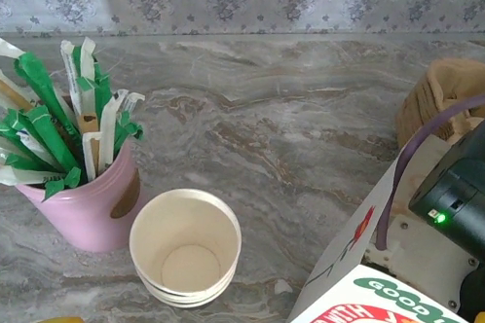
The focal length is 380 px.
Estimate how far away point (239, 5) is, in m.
0.61
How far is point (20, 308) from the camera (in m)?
0.41
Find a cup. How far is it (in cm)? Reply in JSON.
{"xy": [186, 235], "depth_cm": 38.9}
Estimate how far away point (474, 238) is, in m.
0.20
